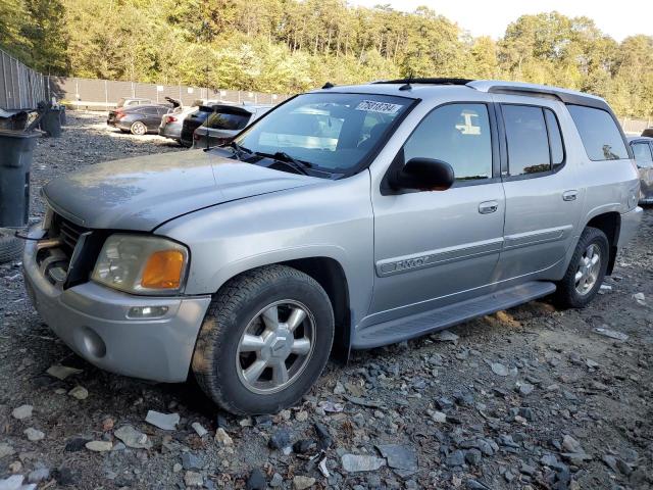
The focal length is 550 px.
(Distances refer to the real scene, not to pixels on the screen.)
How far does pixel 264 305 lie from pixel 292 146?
134 cm

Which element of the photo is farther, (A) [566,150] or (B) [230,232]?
(A) [566,150]

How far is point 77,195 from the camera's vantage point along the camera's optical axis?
9.59ft

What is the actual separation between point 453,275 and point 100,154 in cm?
1264

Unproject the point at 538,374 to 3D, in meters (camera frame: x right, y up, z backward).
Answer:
(1.47, -0.90, -3.86)

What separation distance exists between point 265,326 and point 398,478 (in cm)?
98

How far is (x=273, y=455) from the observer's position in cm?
269

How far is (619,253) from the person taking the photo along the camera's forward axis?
796 cm

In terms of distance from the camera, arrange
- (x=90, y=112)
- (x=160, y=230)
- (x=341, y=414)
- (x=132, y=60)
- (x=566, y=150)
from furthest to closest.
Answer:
(x=132, y=60) > (x=90, y=112) > (x=566, y=150) > (x=341, y=414) > (x=160, y=230)

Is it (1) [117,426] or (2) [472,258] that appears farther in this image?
(2) [472,258]

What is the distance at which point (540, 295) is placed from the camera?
452cm

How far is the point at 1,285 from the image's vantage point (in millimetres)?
4461

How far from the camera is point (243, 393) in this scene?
2.79m

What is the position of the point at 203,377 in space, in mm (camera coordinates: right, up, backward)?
(-585, -629, -2641)

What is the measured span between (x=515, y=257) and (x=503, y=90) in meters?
1.27

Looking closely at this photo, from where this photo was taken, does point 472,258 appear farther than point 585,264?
No

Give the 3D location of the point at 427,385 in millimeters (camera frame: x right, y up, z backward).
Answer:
(638, -891, -3525)

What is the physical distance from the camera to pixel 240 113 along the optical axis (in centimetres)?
1193

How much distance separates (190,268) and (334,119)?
67.1 inches

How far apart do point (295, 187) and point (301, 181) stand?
127mm

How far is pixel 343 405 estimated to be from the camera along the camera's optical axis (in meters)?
3.19

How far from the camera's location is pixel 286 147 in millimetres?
3705

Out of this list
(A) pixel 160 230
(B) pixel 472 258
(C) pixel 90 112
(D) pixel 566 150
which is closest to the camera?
(A) pixel 160 230
